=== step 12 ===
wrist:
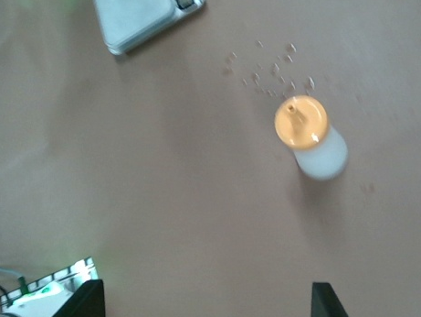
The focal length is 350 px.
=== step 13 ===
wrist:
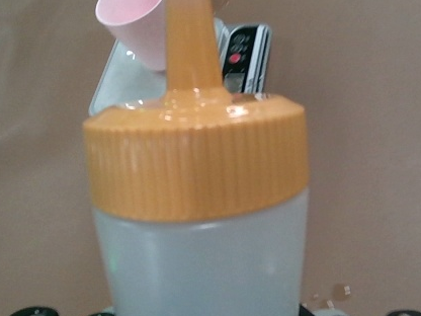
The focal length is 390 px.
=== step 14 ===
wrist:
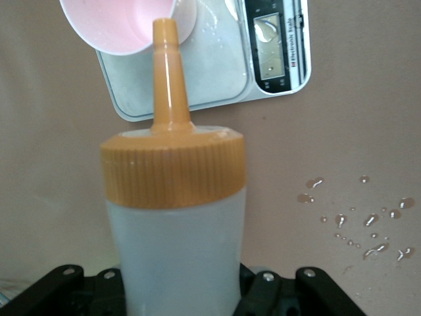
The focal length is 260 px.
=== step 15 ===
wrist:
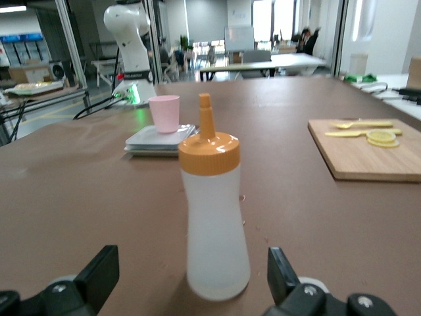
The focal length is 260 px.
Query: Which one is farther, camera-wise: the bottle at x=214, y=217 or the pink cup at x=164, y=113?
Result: The pink cup
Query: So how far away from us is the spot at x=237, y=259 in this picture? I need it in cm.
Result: 24.7 cm
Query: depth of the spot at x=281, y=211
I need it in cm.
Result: 38.8 cm
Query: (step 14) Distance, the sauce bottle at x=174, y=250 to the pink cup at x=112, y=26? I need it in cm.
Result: 17.5 cm
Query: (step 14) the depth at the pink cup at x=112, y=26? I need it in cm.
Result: 18.8 cm
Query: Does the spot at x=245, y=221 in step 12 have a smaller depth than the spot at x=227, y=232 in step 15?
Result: No
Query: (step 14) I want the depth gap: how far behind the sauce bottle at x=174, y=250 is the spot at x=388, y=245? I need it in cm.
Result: 22.0 cm
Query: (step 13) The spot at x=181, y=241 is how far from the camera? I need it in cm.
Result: 8.4 cm
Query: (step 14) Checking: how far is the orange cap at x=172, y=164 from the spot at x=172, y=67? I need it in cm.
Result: 17.5 cm
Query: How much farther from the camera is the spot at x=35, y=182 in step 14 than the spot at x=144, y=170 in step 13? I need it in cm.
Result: 29.7 cm
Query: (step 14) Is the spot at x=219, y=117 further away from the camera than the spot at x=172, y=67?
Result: Yes
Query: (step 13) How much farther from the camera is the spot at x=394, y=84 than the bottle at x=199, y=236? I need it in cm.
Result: 30.5 cm
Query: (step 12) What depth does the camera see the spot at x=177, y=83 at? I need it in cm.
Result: 62.2 cm
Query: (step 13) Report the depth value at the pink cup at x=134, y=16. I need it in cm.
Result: 41.9 cm
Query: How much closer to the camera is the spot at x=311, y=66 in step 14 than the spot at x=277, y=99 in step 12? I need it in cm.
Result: 28.6 cm
